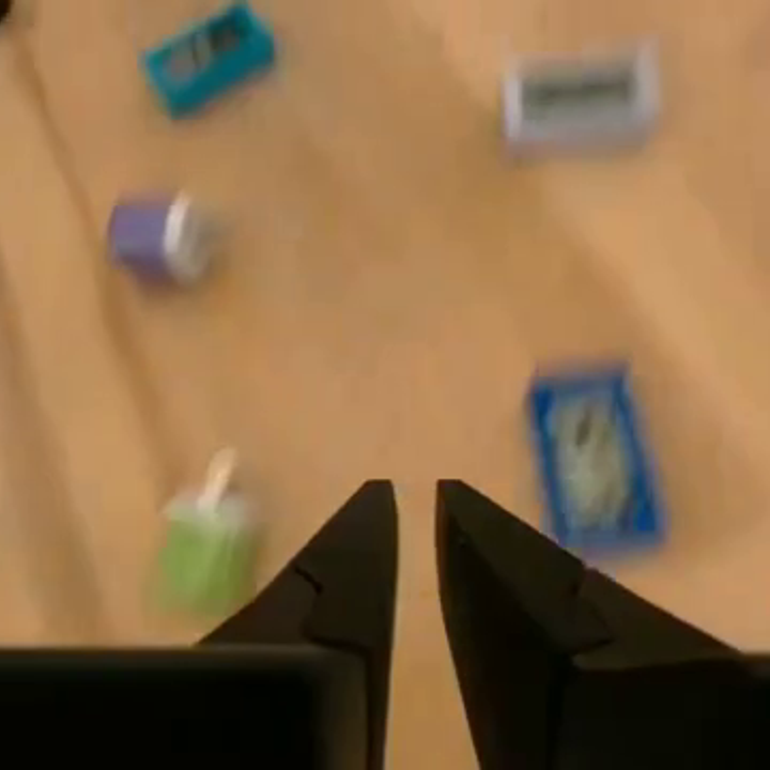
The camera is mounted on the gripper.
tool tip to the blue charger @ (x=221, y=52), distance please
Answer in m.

0.303 m

